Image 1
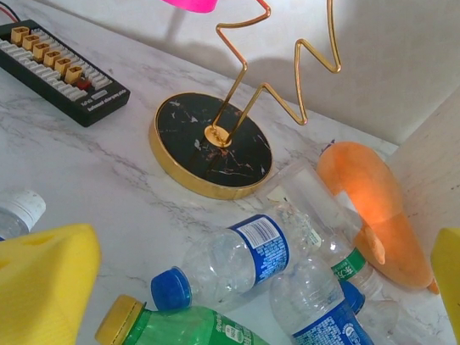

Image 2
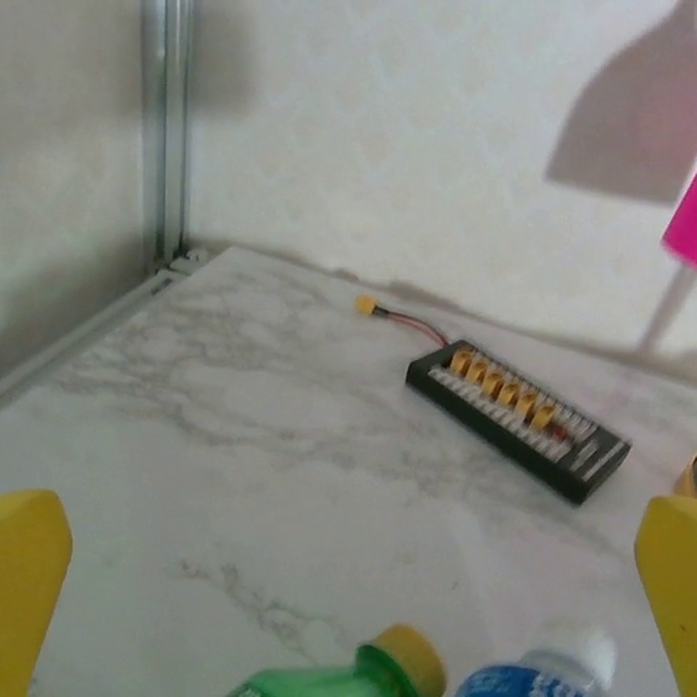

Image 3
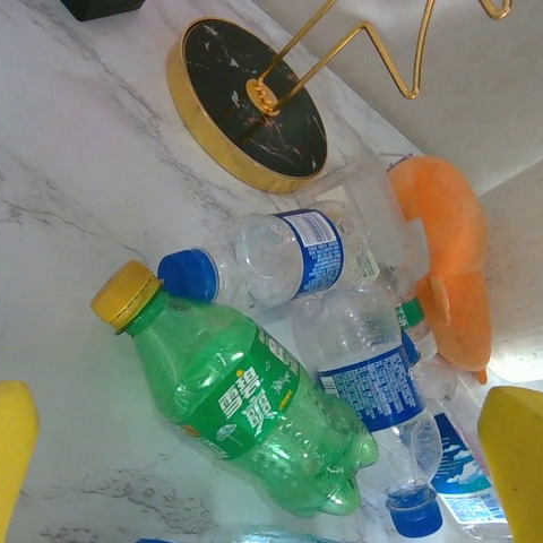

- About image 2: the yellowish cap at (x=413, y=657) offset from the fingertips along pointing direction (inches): 2.0
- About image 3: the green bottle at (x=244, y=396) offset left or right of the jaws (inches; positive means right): -0.2
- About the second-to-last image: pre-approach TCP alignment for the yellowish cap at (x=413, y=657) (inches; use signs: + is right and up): [0.8, -4.7]
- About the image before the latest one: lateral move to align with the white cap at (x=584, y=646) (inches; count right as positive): 3.4
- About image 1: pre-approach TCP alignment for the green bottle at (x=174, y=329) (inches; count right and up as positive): [-2.3, -5.3]
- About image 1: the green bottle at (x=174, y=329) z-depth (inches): 8.3
